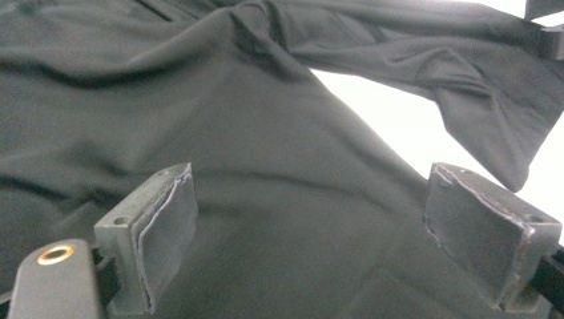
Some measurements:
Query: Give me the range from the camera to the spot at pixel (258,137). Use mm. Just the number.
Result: 166
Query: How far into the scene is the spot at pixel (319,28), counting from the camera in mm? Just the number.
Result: 225
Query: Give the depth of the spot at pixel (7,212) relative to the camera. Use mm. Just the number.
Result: 125
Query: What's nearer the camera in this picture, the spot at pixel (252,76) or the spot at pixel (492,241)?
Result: spot at pixel (492,241)
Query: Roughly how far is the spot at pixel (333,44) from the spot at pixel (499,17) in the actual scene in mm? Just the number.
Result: 171
